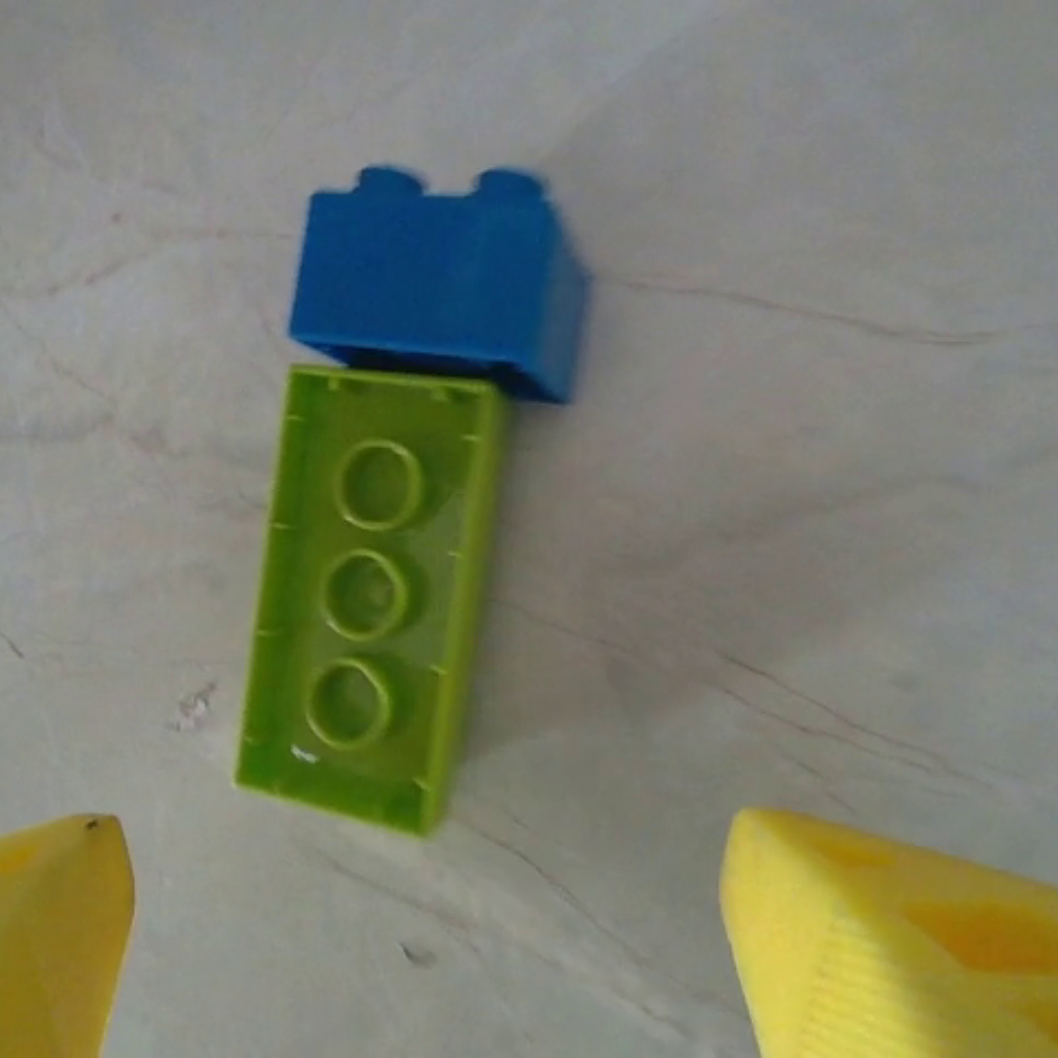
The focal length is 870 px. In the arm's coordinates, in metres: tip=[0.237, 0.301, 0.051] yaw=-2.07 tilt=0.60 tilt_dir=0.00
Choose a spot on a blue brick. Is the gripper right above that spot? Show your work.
Blue brick: at (441, 276)
Going straight down, the gripper lands at: (504, 781)
Gap right in the image ≈ 0.002 m
Gap up in the image ≈ 0.065 m
Image right, in the arm's axes = (cos(yaw), sin(yaw)) = (cos(-2.07), sin(-2.07)) = (-0.479, -0.878)
Image up, in the arm's axes = (-sin(yaw), cos(yaw)) = (0.878, -0.479)
Move = gap right * image right + gap up * image up = 0.002 * (-0.479, -0.878) + 0.065 * (0.878, -0.479) = (0.056, -0.033) m
New position = tip + move = (0.237, 0.301) + (0.056, -0.033) = (0.293, 0.268) m
Distance to move = sqrt(0.056^2 + (-0.033)^2) = 0.065 m
Lined up (within 0.02 m)? 0.065 >= 0.02, so no
